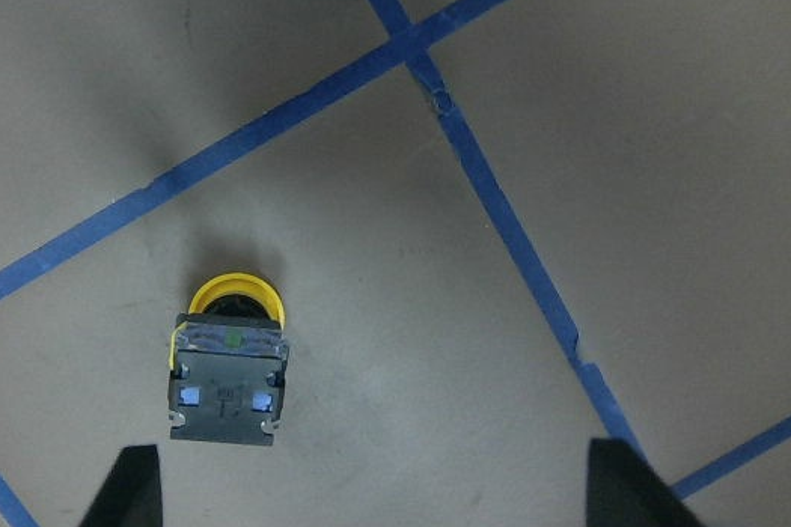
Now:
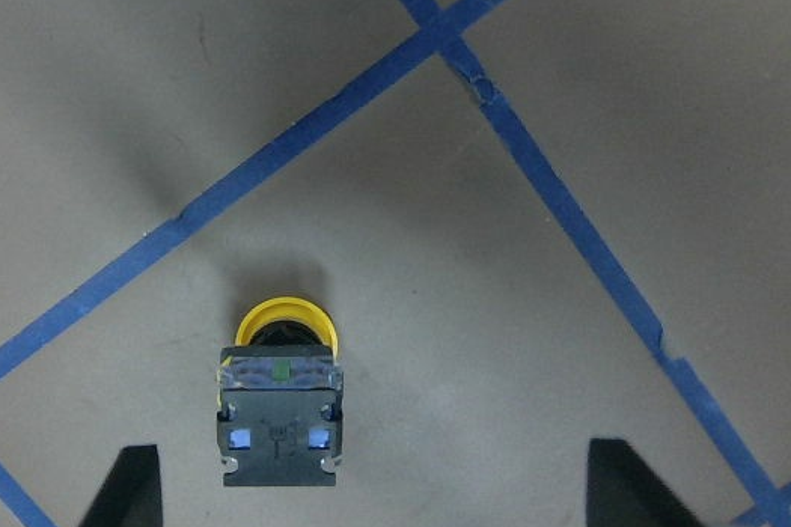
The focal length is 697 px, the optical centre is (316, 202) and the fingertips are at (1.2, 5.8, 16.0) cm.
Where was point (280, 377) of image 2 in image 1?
[232, 344]
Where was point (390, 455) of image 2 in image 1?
[322, 429]
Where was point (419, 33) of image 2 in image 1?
[389, 43]
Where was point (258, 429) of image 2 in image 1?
[207, 389]
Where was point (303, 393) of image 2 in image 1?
[252, 360]
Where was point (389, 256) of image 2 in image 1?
[340, 245]
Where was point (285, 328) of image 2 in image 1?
[238, 302]
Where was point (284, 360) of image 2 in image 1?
[235, 329]
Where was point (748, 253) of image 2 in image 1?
[660, 275]
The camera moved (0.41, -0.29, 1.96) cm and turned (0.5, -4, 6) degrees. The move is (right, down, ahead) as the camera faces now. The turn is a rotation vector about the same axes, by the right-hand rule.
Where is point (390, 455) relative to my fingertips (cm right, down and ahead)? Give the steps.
In image 1: (322, 429)
Lens distortion: small
With the camera's turn undone = (322, 429) rotated by (-0.5, 4, -6) degrees = (395, 432)
Parallax in y = 432 - 455 = -23 px
Pixels from centre = 432 - 202 = 230 px
Depth = (focal length · move down - pixels from centre · move ahead) / parallax = (697 · (-0.29) - 230 · 1.96) / (-23) = (-202.13 - 450.8) / (-23) = -652.93 / (-23) = 28.4 cm
Right of the camera = (x - centre x) · depth / focal length = (390 - 316) · 28.4 / 697 = 3.0 cm
Down from the camera = (y - centre y) · depth / focal length = (455 - 202) · 28.4 / 697 = 10.3 cm
Offset = (right, down, depth) - fingertips = (3.0, 10.3, 28.4) - (1.2, 5.8, 16.0) = (1.8, 4.5, 12.4) cm
If I closed now, would that point be between the fingertips? no
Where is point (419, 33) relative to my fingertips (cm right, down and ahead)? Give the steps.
In image 1: (389, 43)
Lens distortion: small
With the camera's turn undone = (389, 43) rotated by (-0.5, 4, -6) degrees = (421, 39)
Parallax in y = 39 - 33 = 6 px, too small to triangulate
Estimated depth ≈ 25.4 cm
Right of the camera = (x - centre x) · depth / focal length = (419 - 316) · 25.4 / 697 = 3.8 cm
Down from the camera = (y - centre y) · depth / focal length = (33 - 202) · 25.4 / 697 = -6.2 cm
Offset = (right, down, depth) - fingertips = (3.8, -6.2, 25.4) - (1.2, 5.8, 16.0) = (2.6, -12.0, 9.4) cm
If I closed now, would that point be between the fingertips? no
